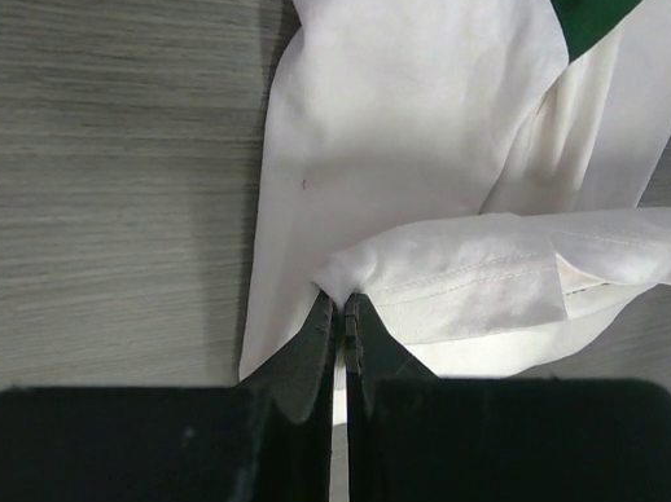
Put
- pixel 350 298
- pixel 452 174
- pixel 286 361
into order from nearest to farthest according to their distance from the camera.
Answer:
pixel 286 361 → pixel 350 298 → pixel 452 174

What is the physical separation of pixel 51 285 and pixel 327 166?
0.363 feet

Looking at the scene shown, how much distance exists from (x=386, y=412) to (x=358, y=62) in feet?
0.52

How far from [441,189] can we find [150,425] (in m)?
0.20

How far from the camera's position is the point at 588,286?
21.7 centimetres

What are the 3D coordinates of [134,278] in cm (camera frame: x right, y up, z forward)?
(-7.8, -1.1, 19.9)

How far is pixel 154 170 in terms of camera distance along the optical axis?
0.18 metres

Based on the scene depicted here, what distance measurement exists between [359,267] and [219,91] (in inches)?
3.18

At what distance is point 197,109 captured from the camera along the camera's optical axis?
0.575 feet

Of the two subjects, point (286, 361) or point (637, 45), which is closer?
point (286, 361)

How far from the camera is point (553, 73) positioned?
19.0 centimetres

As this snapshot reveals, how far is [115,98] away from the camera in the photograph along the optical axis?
163mm

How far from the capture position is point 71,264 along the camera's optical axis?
7.36 inches

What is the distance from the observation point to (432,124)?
0.20 m

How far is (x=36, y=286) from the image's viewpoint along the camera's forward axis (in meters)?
0.19

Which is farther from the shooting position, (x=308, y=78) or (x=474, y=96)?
(x=474, y=96)

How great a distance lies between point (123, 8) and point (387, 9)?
0.08 m

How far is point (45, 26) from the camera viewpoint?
0.480 feet

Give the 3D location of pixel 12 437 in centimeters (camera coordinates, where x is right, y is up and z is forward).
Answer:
(-2.0, -1.2, 3.3)

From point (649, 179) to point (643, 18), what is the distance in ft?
0.35

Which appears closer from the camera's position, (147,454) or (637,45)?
(147,454)

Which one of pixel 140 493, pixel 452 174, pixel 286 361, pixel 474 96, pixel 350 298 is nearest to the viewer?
pixel 140 493

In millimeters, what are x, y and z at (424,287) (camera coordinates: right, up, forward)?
(29, -12, 166)
